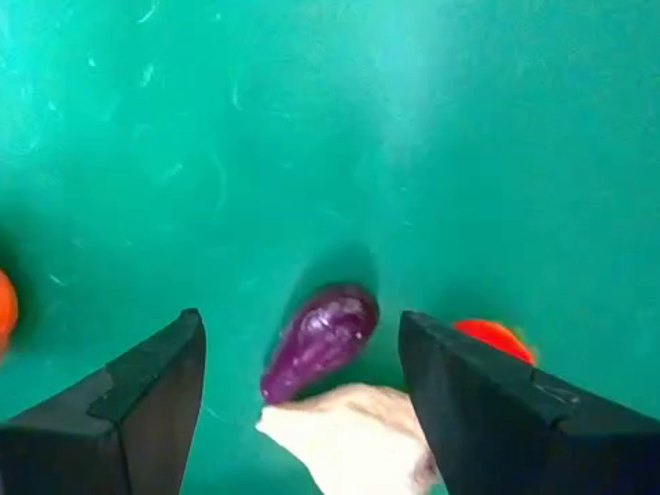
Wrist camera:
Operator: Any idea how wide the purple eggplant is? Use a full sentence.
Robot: The physical width of the purple eggplant comes out to 2.3 centimetres.
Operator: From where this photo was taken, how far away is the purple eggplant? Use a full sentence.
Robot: The distance between the lens and the purple eggplant is 15.1 centimetres.
